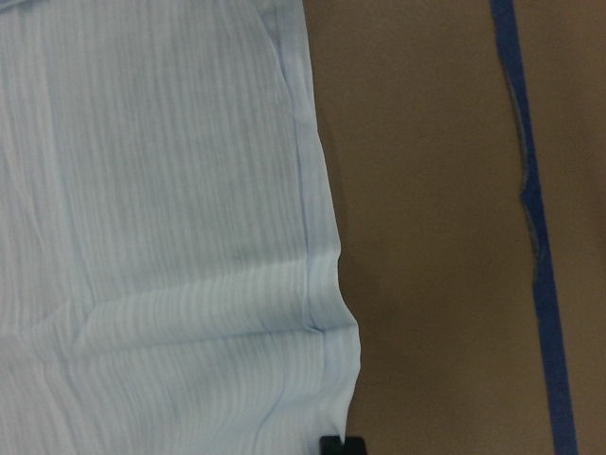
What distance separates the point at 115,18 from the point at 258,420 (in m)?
0.201

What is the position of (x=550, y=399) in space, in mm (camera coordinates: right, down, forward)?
(110, 77, 194)

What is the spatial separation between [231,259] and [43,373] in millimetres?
112

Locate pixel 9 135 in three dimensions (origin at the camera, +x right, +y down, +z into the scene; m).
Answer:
(-0.148, -0.046, 0.220)

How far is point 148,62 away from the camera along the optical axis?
21.1 centimetres

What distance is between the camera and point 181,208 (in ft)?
0.689

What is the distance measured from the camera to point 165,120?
0.210 metres

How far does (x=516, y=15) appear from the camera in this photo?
0.192 metres

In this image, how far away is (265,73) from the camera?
0.669ft

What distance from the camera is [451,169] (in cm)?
19.7

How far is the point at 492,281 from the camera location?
0.196 metres

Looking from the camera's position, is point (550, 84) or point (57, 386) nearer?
point (550, 84)

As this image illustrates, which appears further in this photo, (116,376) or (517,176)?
(116,376)

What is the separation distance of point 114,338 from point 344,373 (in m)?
0.112

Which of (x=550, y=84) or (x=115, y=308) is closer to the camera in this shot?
(x=550, y=84)

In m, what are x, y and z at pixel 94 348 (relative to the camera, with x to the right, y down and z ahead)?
(-0.103, 0.060, 0.214)

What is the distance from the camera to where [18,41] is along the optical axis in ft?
0.716

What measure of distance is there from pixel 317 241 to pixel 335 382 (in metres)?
0.063

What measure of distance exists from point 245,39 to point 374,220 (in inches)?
4.08

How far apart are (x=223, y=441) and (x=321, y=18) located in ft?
0.648

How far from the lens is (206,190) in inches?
8.21
